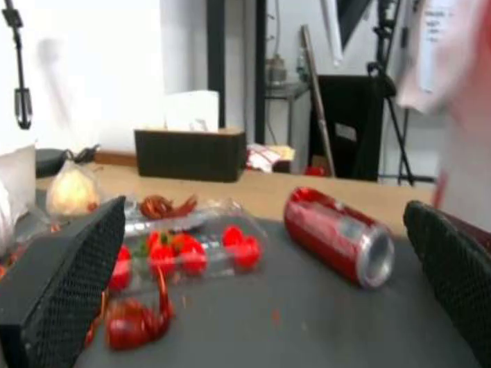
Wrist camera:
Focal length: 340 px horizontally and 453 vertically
Can you see the red can? Reply YES or NO. YES
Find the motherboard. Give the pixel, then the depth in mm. motherboard not found
